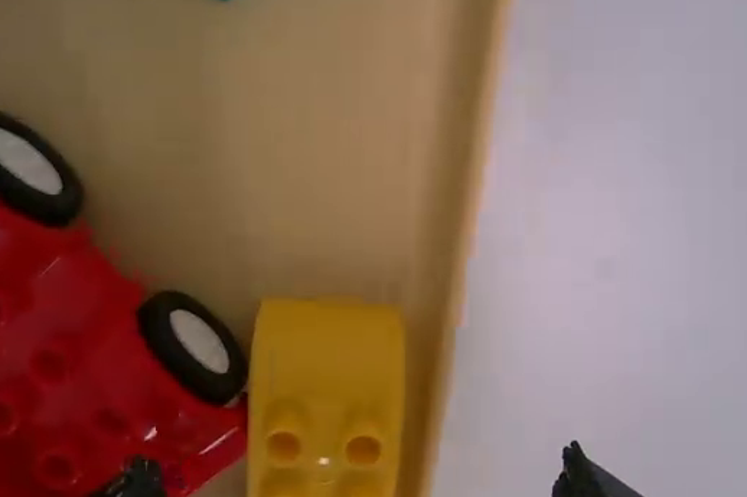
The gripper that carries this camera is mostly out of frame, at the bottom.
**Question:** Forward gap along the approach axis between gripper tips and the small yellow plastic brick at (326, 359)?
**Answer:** 27 mm

